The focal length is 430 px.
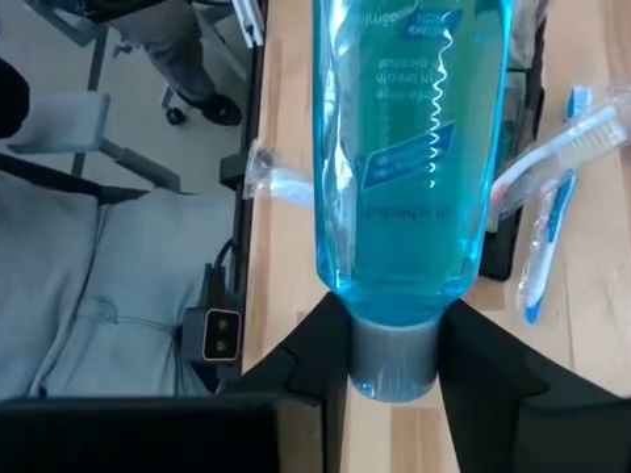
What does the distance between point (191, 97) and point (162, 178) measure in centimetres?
46.7

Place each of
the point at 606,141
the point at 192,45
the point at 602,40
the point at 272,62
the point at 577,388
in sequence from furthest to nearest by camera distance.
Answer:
the point at 192,45
the point at 272,62
the point at 602,40
the point at 606,141
the point at 577,388

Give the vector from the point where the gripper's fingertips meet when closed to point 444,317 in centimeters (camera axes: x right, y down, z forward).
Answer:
(0.7, -0.2, -2.0)

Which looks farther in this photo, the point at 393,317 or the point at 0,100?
the point at 0,100

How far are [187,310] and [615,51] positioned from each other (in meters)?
0.41

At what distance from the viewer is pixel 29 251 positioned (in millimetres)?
681

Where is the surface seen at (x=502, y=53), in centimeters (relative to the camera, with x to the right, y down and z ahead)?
(3.3, -3.2, 7.3)

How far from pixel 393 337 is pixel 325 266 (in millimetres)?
20

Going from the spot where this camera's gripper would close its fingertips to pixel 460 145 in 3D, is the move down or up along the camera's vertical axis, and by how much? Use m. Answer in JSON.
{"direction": "up", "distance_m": 0.035}

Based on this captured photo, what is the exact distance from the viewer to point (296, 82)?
446 millimetres

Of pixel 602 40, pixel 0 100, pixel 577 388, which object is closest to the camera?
pixel 577 388

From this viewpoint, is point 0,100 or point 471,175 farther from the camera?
point 0,100

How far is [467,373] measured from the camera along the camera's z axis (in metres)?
0.07

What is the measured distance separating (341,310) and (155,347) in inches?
25.14

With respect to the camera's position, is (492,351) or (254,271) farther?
(254,271)

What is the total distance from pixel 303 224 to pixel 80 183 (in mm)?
662

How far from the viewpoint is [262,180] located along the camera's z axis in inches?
8.66

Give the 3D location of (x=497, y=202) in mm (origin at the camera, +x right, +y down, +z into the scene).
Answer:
(98, -18, 223)

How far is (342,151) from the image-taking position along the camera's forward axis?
3.17 inches

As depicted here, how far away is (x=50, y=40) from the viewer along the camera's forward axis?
2262 millimetres

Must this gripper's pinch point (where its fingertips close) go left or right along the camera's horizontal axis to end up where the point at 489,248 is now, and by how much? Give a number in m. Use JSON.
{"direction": "right", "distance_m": 0.107}

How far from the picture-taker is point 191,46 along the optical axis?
115.1cm

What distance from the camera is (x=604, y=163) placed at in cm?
29.9

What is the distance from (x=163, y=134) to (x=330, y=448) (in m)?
1.82

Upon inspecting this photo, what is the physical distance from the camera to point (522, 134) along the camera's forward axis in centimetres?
24.9

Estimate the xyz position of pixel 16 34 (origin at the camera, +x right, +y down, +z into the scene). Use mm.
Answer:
(-1597, -1082, 2423)

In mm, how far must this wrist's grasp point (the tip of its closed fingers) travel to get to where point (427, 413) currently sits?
247
